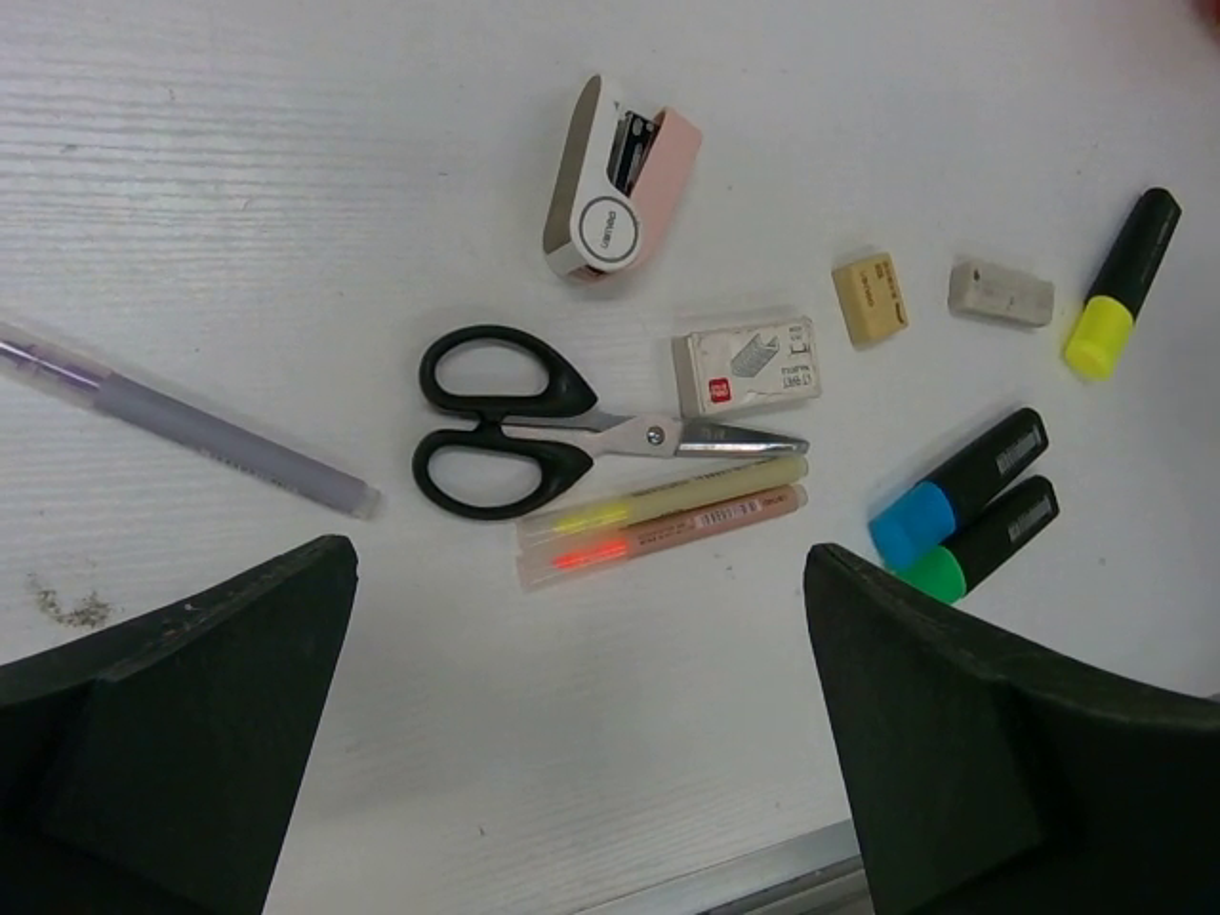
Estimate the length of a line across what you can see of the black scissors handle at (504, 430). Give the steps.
Physical size: about 6.3 cm
Edges: (499, 519), (510, 328)
Size in pixels = sqrt((510 - 499)^2 + (519 - 328)^2) = 191 px
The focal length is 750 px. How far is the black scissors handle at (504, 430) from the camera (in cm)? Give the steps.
Depth = focal length * physical size / size in pixels = 750 * 6.3 / 191 = 24.7 cm
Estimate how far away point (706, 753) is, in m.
0.295
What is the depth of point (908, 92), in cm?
31.5
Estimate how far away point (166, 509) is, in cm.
21.7
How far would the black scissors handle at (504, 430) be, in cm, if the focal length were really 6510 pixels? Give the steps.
Depth = focal length * physical size / size in pixels = 6510 * 6.3 / 191 = 214.7 cm
